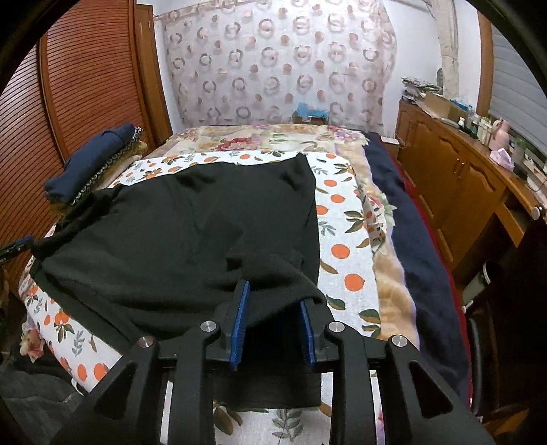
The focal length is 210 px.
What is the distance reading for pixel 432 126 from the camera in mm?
1011

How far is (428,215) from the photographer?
121.1cm

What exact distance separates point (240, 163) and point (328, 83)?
1759 millimetres

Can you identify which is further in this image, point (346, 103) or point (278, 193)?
point (346, 103)

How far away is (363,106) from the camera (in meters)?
1.559

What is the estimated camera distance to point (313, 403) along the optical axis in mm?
120

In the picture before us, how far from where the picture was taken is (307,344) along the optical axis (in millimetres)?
74

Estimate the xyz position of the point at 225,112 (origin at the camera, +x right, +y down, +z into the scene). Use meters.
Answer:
(-0.461, -1.238, 1.865)

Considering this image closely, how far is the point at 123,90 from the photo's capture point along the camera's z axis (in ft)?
2.688

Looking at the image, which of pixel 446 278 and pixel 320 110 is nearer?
pixel 446 278

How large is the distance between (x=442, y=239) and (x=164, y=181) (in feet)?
4.711

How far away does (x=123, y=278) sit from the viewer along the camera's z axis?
18.2 cm

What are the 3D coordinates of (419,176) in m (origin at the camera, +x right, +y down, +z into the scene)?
(1.146, -0.460, 1.316)

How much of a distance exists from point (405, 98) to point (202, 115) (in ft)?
6.609

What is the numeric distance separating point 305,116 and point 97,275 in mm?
1886

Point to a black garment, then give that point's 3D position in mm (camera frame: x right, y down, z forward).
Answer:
(191, 240), at (-92, 5, 237)

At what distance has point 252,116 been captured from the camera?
186.7 cm

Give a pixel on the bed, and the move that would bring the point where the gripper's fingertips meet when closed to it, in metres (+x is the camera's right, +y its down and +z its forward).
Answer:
(345, 246), offset (0.080, -0.024, 0.097)

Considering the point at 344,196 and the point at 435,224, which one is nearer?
the point at 344,196
